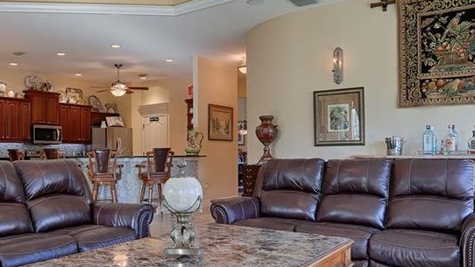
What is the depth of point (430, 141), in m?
4.945
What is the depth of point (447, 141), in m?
4.820
